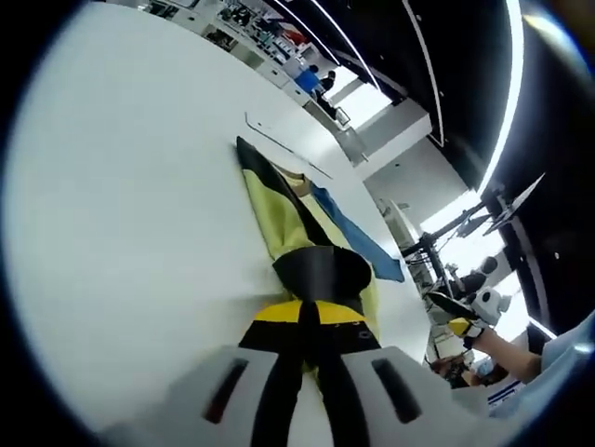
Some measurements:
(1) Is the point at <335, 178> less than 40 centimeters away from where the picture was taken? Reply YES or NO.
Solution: NO
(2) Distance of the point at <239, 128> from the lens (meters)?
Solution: roughly 0.29 meters
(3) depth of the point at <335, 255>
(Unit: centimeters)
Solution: roughly 15 centimeters
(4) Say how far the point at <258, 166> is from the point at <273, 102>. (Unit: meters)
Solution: roughly 0.43 meters
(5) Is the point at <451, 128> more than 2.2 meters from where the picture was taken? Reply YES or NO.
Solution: YES
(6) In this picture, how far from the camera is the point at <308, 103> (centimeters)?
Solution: roughly 231 centimeters
